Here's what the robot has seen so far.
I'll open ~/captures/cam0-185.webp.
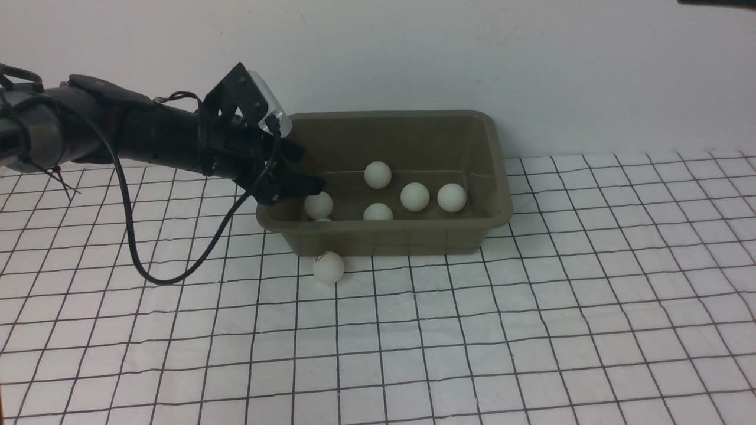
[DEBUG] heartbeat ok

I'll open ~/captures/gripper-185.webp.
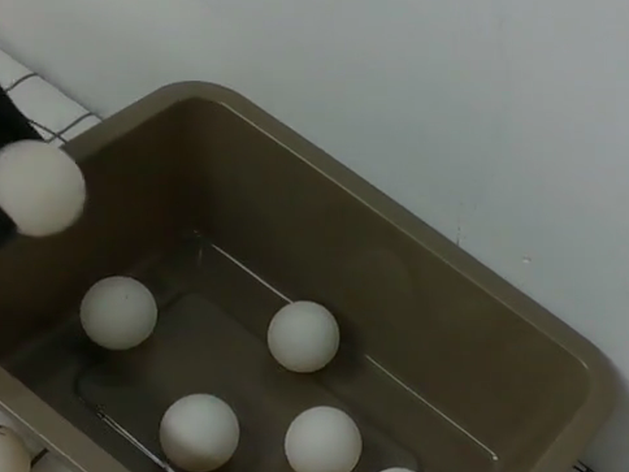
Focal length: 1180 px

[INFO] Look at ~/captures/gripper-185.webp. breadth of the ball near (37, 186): 4.1 centimeters
